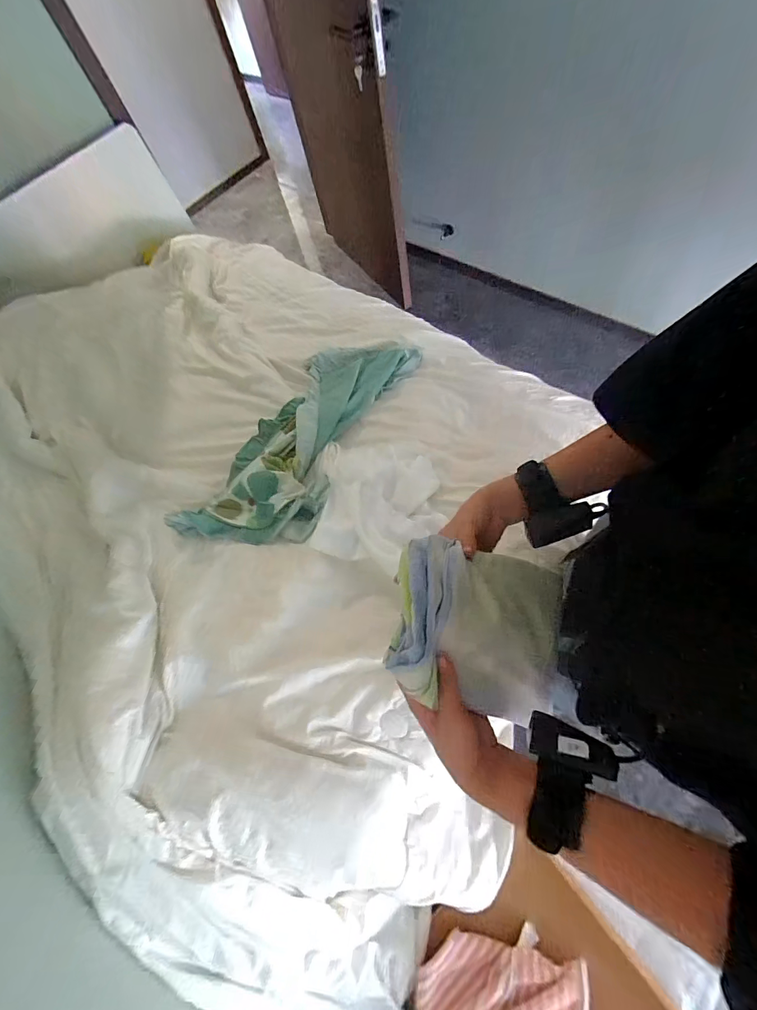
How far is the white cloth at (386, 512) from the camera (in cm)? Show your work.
Endpoints: (319, 519), (446, 519)
Real span ≈ 28.2 cm
Span in pixels = 446 − 319 = 127 px
Focal length ≈ 390 px
Depth = focal length × real span ÷ span in pixels = 390 × 28.2 ÷ 127 = 86.6 cm
